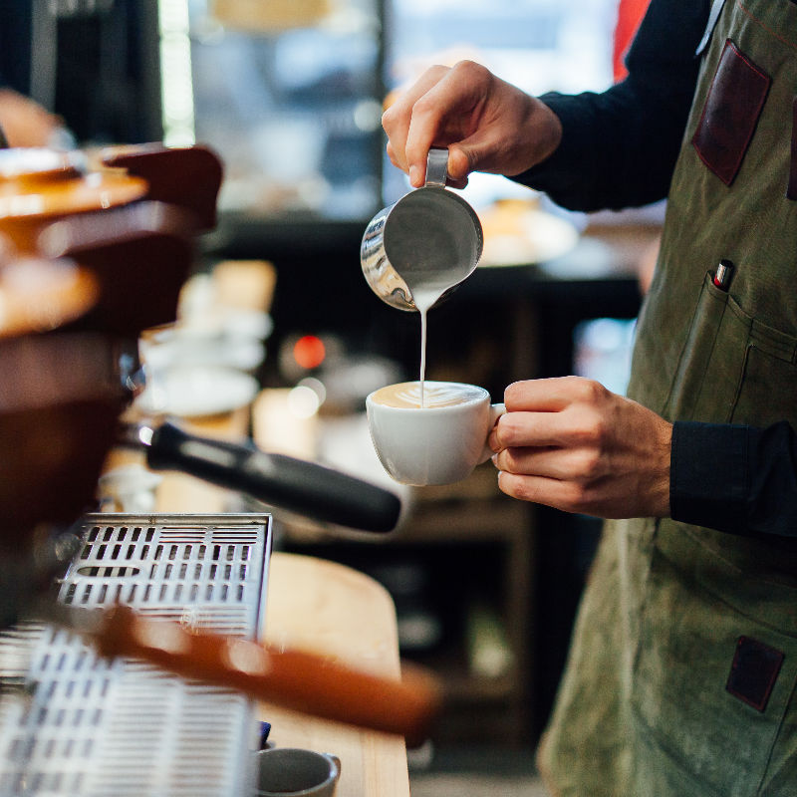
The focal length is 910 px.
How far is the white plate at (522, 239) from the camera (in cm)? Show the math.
Edge pixels: (483, 233), (578, 234)
True size ≈ 27.9 cm
Size in pixels = √((578 - 483)² + (234 - 233)²) = 95 px
Depth = focal length · true size / size in pixels = 910 · 27.9 / 95 = 267.3 cm
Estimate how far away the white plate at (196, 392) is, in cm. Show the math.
Edge pixels: (137, 397), (257, 386)
True size ≈ 25.4 cm
Size in pixels = √((257 - 137)² + (397 - 386)²) = 121 px
Depth = focal length · true size / size in pixels = 910 · 25.4 / 121 = 191.0 cm
